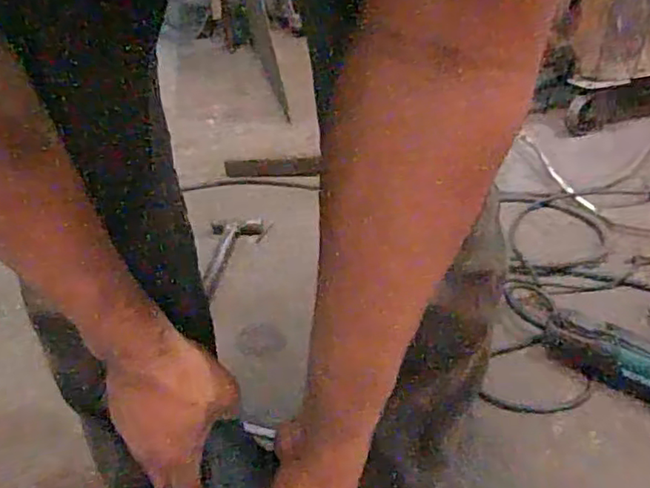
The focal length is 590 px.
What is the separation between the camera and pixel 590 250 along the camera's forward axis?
1.15m

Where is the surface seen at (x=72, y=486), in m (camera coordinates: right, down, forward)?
(-0.331, 0.316, 0.743)

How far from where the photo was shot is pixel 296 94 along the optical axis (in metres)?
1.76

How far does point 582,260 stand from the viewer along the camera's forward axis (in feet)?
3.72

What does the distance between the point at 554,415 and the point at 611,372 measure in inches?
4.41

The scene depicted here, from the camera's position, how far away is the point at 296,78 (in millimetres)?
1771

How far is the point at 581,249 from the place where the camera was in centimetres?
115.5

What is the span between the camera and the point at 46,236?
37.2cm

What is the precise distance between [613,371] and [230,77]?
4.305 ft

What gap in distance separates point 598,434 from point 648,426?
64 mm

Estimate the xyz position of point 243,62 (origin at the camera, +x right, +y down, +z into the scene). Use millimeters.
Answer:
(-250, -541, 1775)

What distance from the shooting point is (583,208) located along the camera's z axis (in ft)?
4.04

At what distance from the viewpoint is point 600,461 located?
762 millimetres

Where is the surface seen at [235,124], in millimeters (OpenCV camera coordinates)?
(-263, -343, 1699)

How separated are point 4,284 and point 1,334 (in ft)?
0.40

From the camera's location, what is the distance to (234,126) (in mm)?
1691
